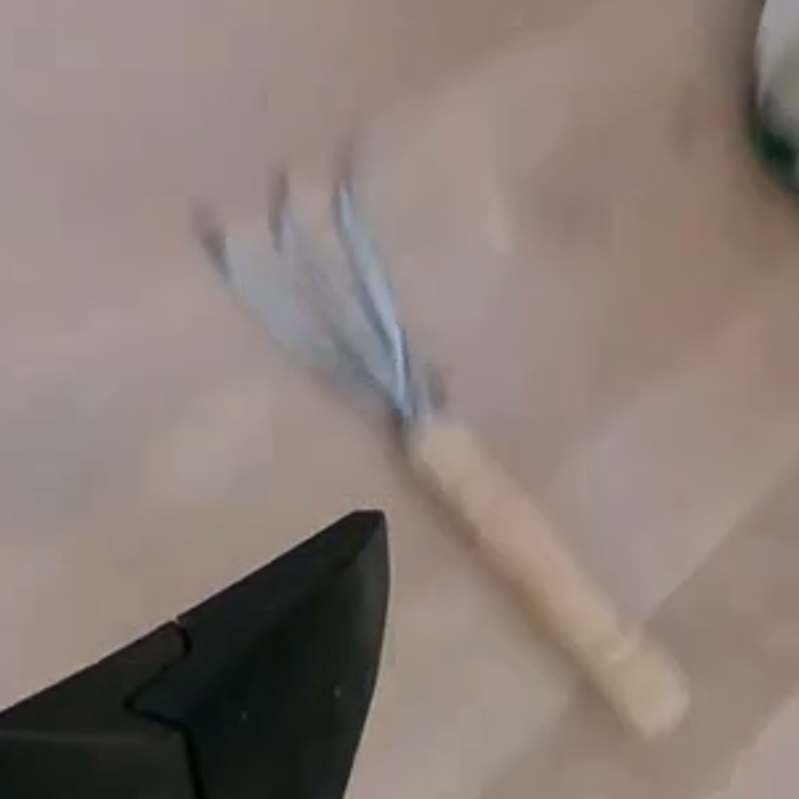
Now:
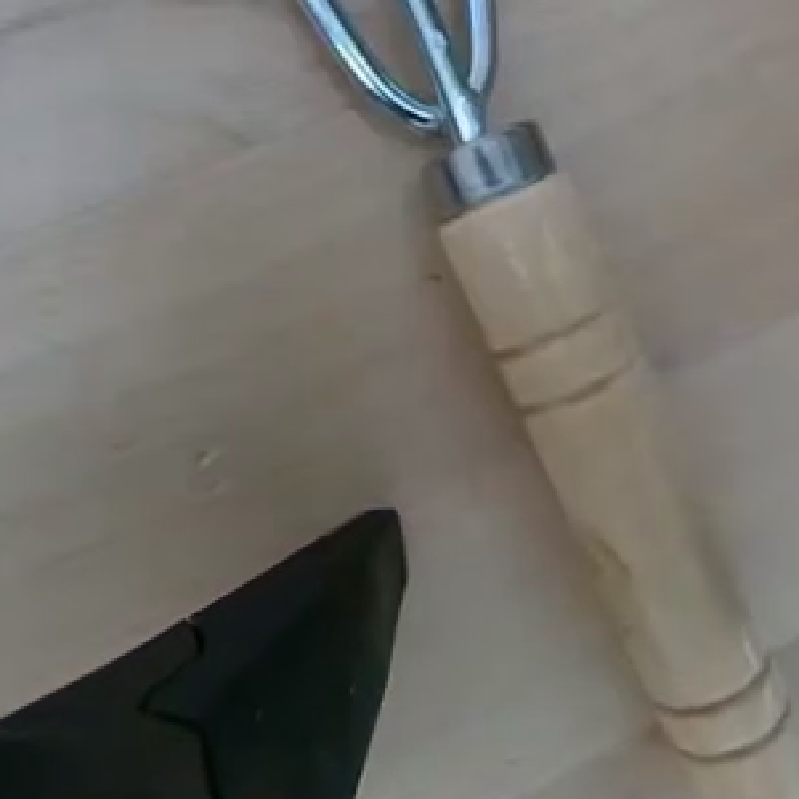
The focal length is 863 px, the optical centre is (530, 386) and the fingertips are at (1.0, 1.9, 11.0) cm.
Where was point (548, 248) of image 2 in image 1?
[461, 445]
